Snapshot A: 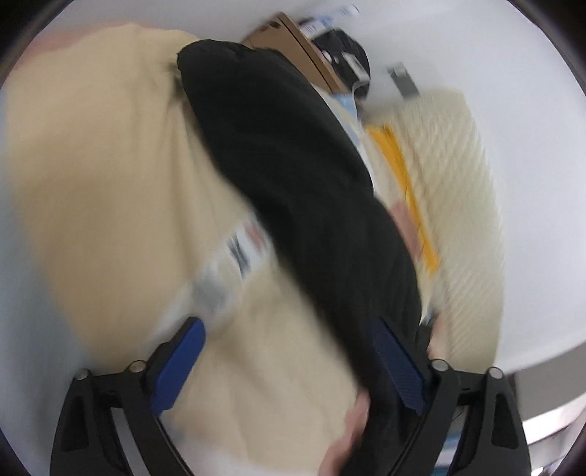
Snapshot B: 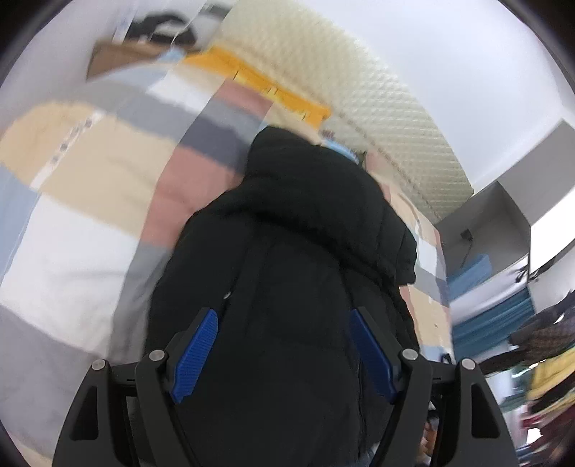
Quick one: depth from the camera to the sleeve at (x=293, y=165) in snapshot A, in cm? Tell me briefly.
About 16.5 cm from the camera.

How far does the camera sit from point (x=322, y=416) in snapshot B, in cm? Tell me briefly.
That's 19.8 cm.

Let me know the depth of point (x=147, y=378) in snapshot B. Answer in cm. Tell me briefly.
Roughly 5.8 cm.

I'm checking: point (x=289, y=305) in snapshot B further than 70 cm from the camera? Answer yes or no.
no

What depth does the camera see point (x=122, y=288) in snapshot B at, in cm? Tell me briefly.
I'd estimate 19.8 cm.

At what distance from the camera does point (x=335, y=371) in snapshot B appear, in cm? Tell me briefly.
The camera is 24.9 cm from point (x=335, y=371) in snapshot B.

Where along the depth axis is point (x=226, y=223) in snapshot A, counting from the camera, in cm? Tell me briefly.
Around 13.6 cm.

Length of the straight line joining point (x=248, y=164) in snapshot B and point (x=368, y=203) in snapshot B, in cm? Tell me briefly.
Just about 22.7 cm.

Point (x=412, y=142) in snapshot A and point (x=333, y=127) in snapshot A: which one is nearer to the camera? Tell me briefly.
Point (x=333, y=127) in snapshot A, it seems.

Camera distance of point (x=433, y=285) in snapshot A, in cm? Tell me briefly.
Roughly 91.4 cm from the viewpoint.

